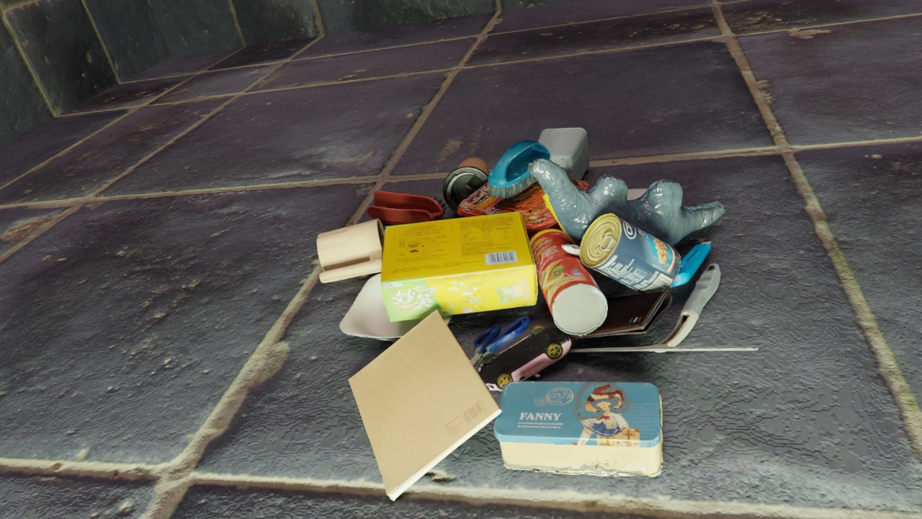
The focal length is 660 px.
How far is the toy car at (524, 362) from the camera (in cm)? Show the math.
Edges: (482, 381), (565, 334)
Physical size ≈ 11.8 cm
Size in pixels = √((565 − 482)² + (381 − 334)²) = 95 px
Depth = focal length × physical size / size in pixels = 660 × 11.8 / 95 = 82.0 cm
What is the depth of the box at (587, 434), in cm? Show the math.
Edges: (493, 428), (662, 431)
Physical size ≈ 18.0 cm
Size in pixels = √((662 − 493)² + (431 − 428)²) = 169 px
Depth = focal length × physical size / size in pixels = 660 × 18.0 / 169 = 70.3 cm
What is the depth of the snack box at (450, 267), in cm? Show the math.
Edges: (381, 275), (533, 257)
Physical size ≈ 21.9 cm
Size in pixels = √((533 − 381)² + (275 − 257)²) = 153 px
Depth = focal length × physical size / size in pixels = 660 × 21.9 / 153 = 94.5 cm
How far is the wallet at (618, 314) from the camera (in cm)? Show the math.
Edges: (572, 337), (671, 294)
Physical size ≈ 13.8 cm
Size in pixels = √((671 − 572)² + (337 − 294)²) = 108 px
Depth = focal length × physical size / size in pixels = 660 × 13.8 / 108 = 84.3 cm
